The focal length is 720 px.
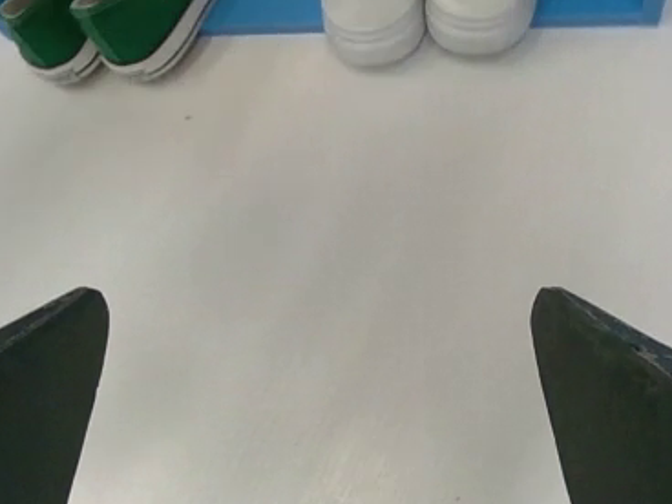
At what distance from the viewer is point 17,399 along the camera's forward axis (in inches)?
4.22

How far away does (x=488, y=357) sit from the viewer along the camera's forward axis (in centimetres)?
41.0

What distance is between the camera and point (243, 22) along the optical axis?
526mm

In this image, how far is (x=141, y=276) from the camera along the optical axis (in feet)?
1.586

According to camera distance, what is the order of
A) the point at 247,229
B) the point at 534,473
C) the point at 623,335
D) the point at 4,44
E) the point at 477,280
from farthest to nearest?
the point at 4,44
the point at 247,229
the point at 477,280
the point at 534,473
the point at 623,335

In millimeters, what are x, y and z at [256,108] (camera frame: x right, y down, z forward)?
(-57, -103, 508)

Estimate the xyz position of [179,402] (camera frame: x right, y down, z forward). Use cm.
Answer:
(-9.6, 9.2, 44.6)

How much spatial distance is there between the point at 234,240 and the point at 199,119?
0.337ft

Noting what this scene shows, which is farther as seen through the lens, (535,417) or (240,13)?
(240,13)

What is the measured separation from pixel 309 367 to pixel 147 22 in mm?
266

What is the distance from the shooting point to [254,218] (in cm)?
47.8

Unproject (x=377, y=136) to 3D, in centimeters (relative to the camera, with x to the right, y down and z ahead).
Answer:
(2.7, -7.8, 47.6)

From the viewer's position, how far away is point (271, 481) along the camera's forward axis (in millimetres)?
416

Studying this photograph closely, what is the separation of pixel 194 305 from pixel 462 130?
0.682ft

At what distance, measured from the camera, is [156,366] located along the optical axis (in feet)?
1.504

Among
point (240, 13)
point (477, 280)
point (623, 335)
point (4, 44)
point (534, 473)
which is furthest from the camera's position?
point (4, 44)

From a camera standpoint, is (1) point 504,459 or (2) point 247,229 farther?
(2) point 247,229

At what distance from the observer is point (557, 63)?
1.517 ft

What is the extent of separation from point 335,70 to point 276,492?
0.925ft

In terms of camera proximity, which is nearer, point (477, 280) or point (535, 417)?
point (535, 417)

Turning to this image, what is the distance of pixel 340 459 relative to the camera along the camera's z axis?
1.347 ft

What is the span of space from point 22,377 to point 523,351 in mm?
337

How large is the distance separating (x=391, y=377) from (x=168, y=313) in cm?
15.3
